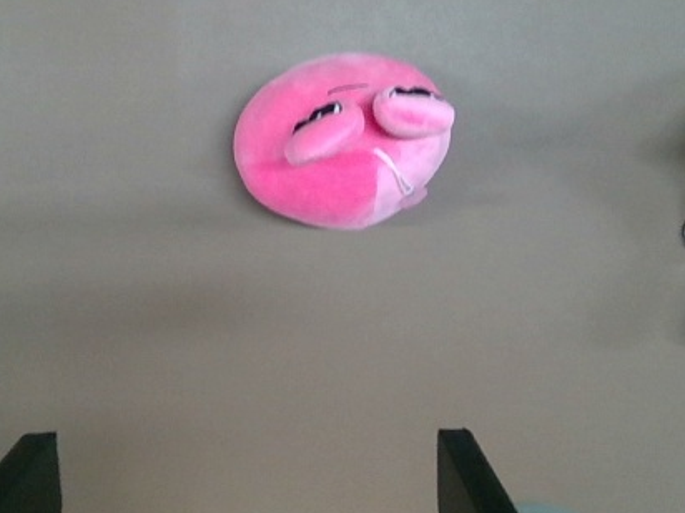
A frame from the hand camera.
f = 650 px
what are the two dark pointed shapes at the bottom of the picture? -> they look like the fingers of the gripper.
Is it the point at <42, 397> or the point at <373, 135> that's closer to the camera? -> the point at <373, 135>
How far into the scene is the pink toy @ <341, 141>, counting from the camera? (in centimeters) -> about 49.6 cm
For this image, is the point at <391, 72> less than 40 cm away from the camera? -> nope
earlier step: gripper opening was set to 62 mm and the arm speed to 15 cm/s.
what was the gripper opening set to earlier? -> 62 mm
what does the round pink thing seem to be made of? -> it looks like it's made of soft, fuzzy plush fabric.
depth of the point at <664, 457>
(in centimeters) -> about 75.6 cm
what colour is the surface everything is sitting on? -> it's a greyish beige.
